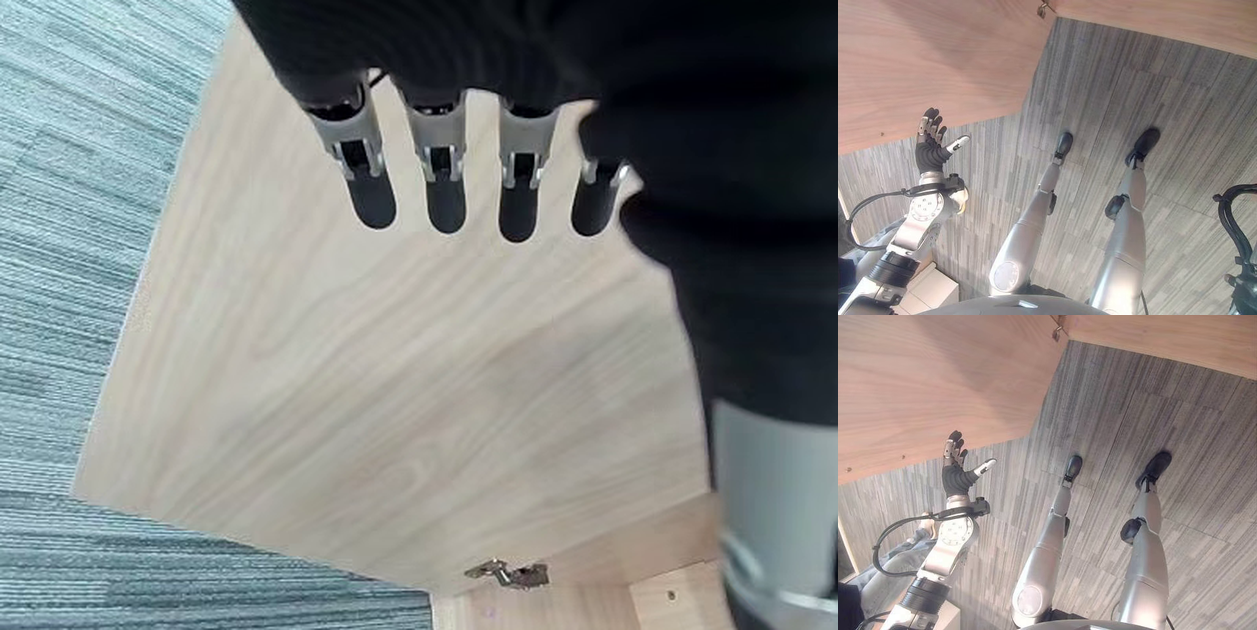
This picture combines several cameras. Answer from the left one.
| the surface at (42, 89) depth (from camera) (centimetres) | 75.0 |
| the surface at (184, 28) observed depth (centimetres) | 102.8 |
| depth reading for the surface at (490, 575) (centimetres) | 50.3 |
